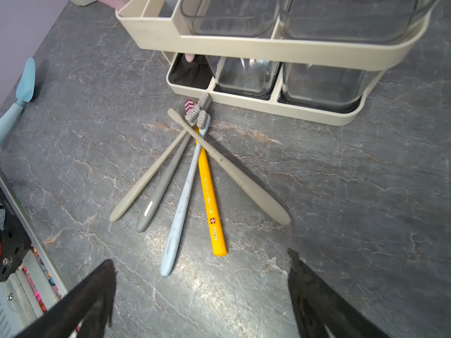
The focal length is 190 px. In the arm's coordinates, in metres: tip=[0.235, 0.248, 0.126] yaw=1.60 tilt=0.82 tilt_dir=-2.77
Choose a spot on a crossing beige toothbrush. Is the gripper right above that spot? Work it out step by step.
Crossing beige toothbrush: pixel (263, 200)
Where the gripper would land: (238, 248)
Gap right in the image ≈ 0.030 m
Gap up in the image ≈ 0.045 m
Image right, in the arm's axes = (cos(yaw), sin(yaw)) = (cos(1.60), sin(1.60)) = (-0.029, 1.000)
Image up, in the arm's axes = (-sin(yaw), cos(yaw)) = (-1.000, -0.029)
Move = gap right × image right + gap up × image up = 0.030 × (-0.029, 1.000) + 0.045 × (-1.000, -0.029) = (-0.046, 0.029) m
Target = tip + move = (0.235, 0.248) + (-0.046, 0.029) = (0.189, 0.277) m
Distance to move = √((-0.046)² + 0.029²) = 0.054 m
Lined up (within 0.02 m)? 0.054 ≥ 0.02, so no
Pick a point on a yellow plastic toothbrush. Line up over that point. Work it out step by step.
Yellow plastic toothbrush: pixel (211, 206)
Where the gripper would land: (238, 248)
Gap right in the image ≈ -0.026 m
Gap up in the image ≈ 0.041 m
Image right, in the arm's axes = (cos(yaw), sin(yaw)) = (cos(1.60), sin(1.60)) = (-0.029, 1.000)
Image up, in the arm's axes = (-sin(yaw), cos(yaw)) = (-1.000, -0.029)
Move = gap right × image right + gap up × image up = -0.026 × (-0.029, 1.000) + 0.041 × (-1.000, -0.029) = (-0.040, -0.027) m
Target = tip + move = (0.235, 0.248) + (-0.040, -0.027) = (0.195, 0.221) m
Distance to move = √((-0.040)² + (-0.027)²) = 0.048 m
Lined up before the move (within 0.02 m)? 0.048 ≥ 0.02, so no
